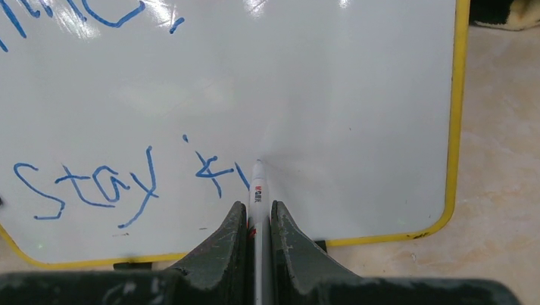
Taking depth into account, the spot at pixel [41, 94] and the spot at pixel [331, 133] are 18cm apart.
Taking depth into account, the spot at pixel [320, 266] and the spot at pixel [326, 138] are 13cm apart.
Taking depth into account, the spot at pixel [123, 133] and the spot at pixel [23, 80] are 7cm apart.
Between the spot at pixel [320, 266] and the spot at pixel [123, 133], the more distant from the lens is the spot at pixel [123, 133].
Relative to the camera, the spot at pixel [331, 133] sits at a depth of 20cm.
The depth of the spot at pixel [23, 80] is 20cm.
